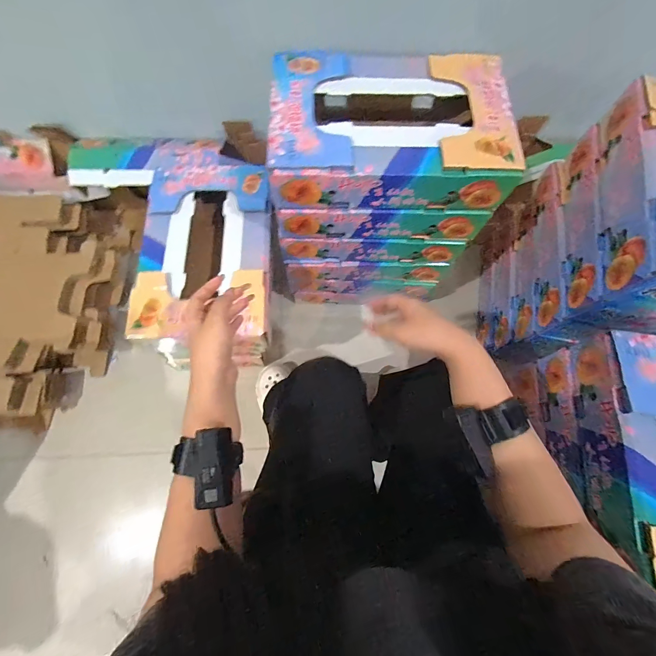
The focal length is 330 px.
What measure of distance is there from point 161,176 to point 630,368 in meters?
0.93

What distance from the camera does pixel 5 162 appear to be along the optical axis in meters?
0.92

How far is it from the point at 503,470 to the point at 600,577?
0.329 feet

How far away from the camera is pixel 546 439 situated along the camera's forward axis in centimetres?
65.2

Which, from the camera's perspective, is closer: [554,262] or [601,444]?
[601,444]

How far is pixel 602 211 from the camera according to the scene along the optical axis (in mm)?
599

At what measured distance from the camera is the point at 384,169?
51.0 cm

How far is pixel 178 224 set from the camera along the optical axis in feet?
2.24

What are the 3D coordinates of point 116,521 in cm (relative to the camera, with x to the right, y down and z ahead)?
(-51.4, 47.2, 81.3)

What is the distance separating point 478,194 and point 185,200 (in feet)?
1.86

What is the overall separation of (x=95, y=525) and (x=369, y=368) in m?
0.80

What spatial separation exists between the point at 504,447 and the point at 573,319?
1.389 ft

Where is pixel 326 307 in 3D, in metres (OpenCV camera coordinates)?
(-0.003, -0.063, 1.014)

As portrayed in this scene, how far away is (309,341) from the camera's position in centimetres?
99.7

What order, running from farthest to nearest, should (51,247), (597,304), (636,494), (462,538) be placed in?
(51,247) > (597,304) > (636,494) > (462,538)

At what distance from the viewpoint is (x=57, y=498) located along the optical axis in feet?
2.65

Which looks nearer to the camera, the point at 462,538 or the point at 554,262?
the point at 462,538

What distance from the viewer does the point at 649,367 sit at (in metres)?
0.51

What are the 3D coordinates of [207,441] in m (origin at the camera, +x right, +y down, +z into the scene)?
(-0.110, 0.103, 0.304)

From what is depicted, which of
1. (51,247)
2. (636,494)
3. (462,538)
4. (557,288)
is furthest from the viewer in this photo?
(51,247)

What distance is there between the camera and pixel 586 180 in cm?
65.6

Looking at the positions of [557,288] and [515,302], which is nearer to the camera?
[557,288]

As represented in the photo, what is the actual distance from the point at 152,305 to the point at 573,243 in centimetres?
82.0
